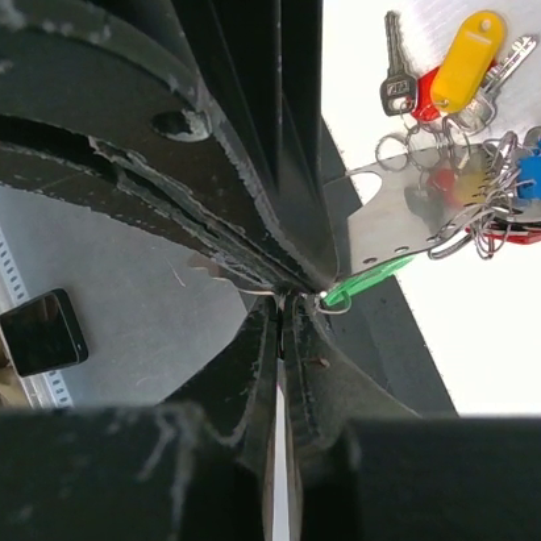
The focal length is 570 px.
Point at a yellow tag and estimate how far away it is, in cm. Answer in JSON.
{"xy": [481, 36], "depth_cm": 26.5}
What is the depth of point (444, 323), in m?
0.318
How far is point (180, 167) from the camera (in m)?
0.094
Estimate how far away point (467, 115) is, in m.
0.282
